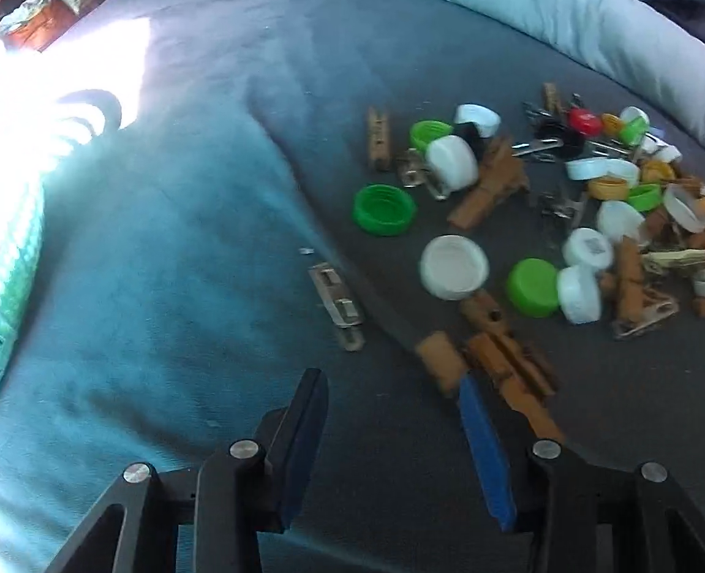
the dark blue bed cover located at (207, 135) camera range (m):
0.242
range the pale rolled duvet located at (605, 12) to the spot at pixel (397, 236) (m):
0.390
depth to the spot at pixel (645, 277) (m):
0.172
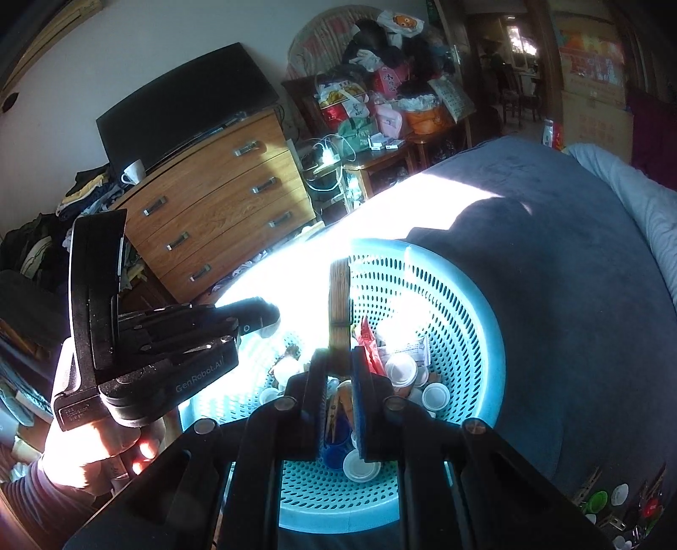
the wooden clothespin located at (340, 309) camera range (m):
0.123
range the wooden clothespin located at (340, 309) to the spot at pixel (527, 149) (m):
1.056
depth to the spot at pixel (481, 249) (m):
0.434
